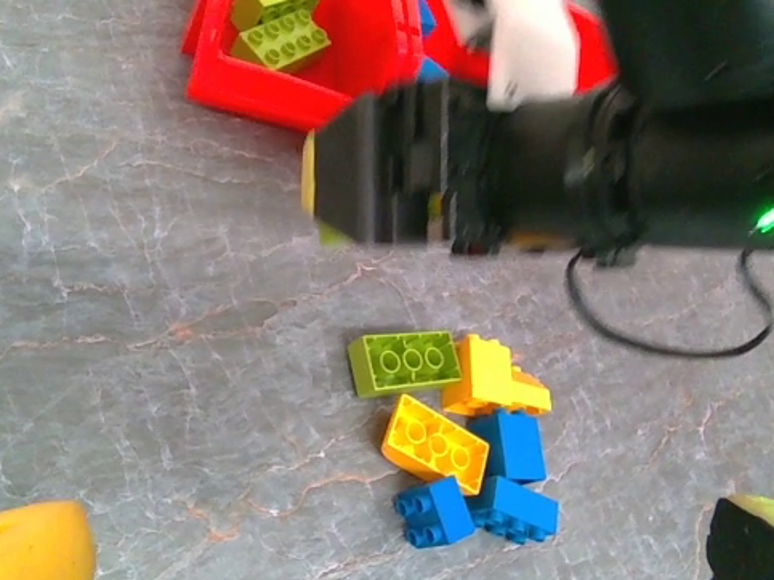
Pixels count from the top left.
In the displayed image, does the blue block at x=436, y=515 lie down or up relative to the green lego at x=287, y=42? Down.
in this photo, which way does the green brick at x=401, y=362 have to slide to end up at the blue brick at x=518, y=515: right or left? Right.
Looking at the gripper camera image, is the blue block at x=436, y=515 wider than 20 millimetres? Yes.
Would a person carrying the blue brick at x=518, y=515 over to the green lego at x=287, y=42 have to move it toward the right or the left side of the photo? Left.
Express, in the camera's frame, the shift needed to bring the green brick at x=401, y=362 to the location of the blue block at x=436, y=515: left/right, up/down, forward/back. Report lengths in mm. Right by 17 millimetres / down by 74 millimetres / back by 41 millimetres.
